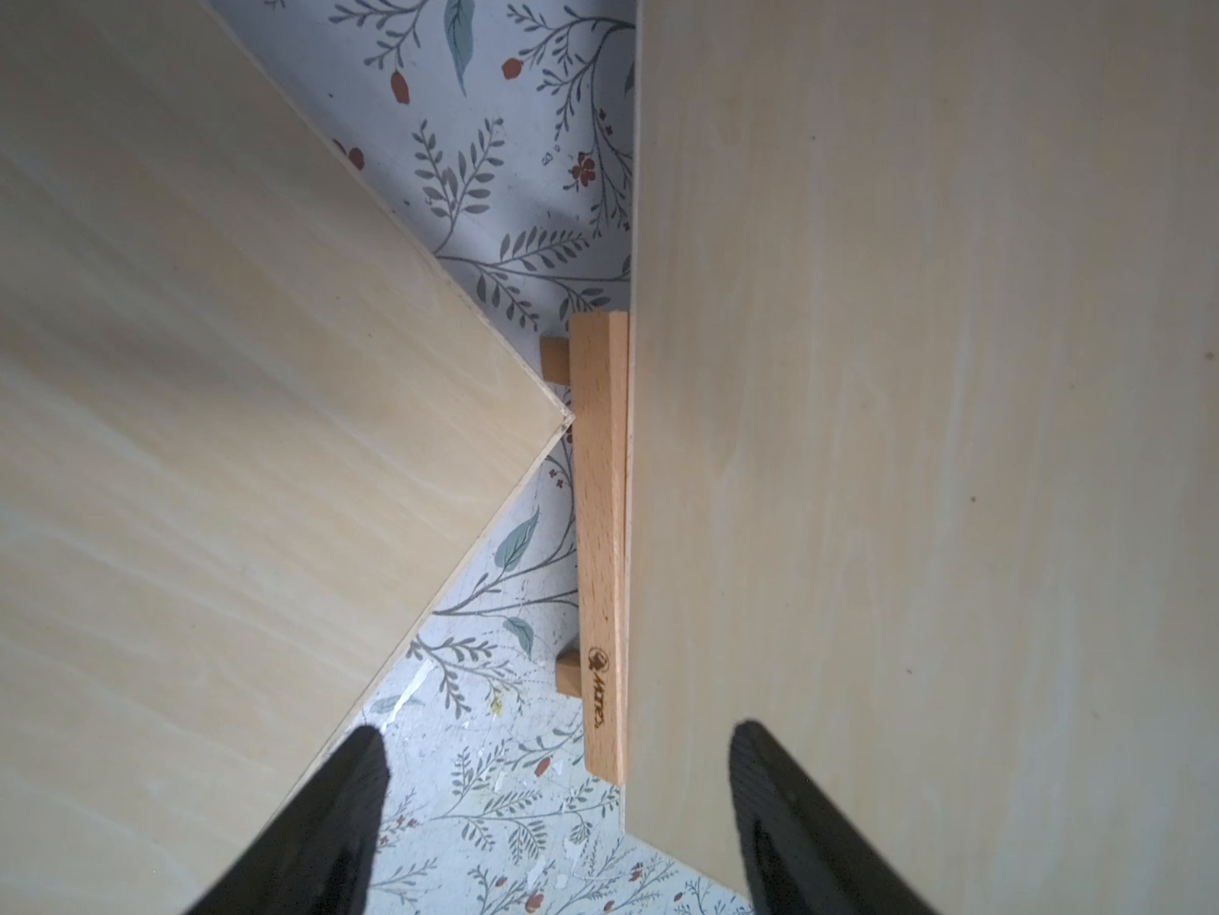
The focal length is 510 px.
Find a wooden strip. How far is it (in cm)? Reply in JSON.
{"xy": [597, 329], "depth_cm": 18.6}
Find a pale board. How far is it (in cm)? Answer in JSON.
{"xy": [959, 322], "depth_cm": 13.4}
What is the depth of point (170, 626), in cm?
13.4
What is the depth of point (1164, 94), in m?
0.11
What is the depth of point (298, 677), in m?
0.15
